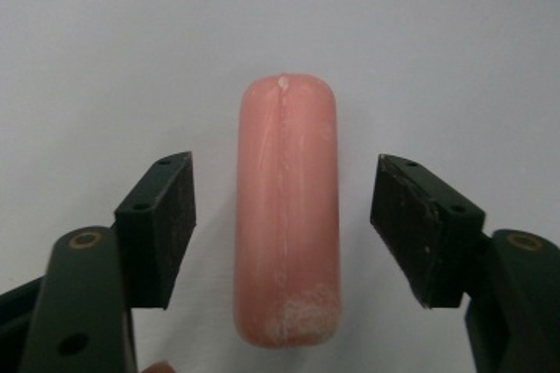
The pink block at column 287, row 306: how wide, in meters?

0.028

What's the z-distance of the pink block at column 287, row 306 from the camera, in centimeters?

8.6

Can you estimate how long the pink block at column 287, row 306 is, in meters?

0.076

